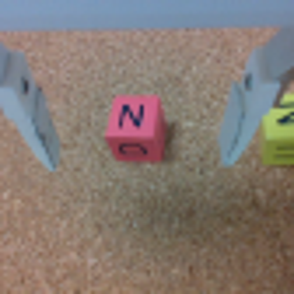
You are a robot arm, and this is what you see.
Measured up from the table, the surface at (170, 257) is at 0.000 m.
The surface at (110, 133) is 0.034 m above the table.
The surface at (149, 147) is 0.020 m above the table.
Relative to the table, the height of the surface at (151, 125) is 0.034 m.
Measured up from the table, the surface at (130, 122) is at 0.034 m.
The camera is 0.235 m above the table.
